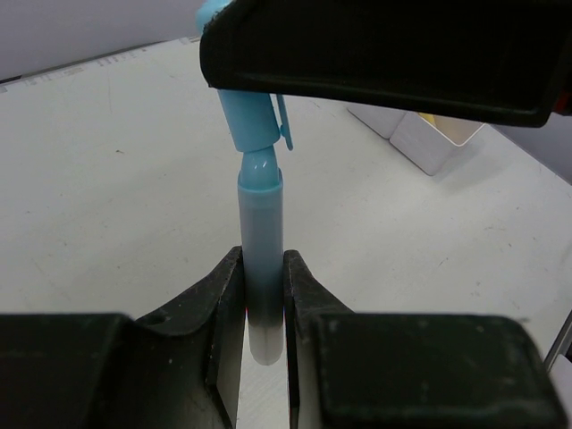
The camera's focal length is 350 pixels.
- Which one is closer to the lens, the light-blue marker seen at <259, 223> or the point at <211, 313>, in this image?
- Should be the point at <211, 313>.
- Give the 3D distance separating the light-blue marker seen at <259, 223> and the point at <368, 18>.
- roughly 6.1 cm
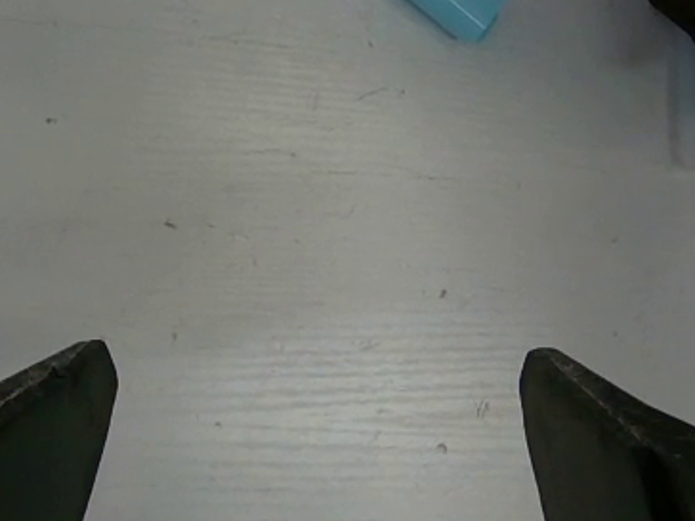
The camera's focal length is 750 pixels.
- Give the 3D distance separating the point at <130, 233> and the marker seen at <694, 109>.
- roughly 19.8 cm
